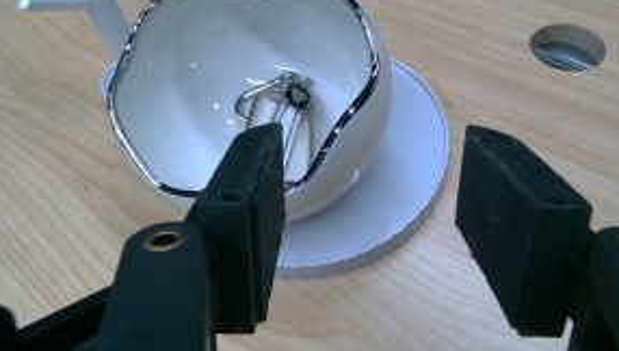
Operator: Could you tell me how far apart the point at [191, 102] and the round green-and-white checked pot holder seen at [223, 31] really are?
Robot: I don't see the round green-and-white checked pot holder anywhere in the frame.
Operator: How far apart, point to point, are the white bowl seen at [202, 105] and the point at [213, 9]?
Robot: The distance is about 0.058 meters.
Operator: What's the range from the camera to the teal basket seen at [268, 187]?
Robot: I can't tell, because I don't see any teal basket.
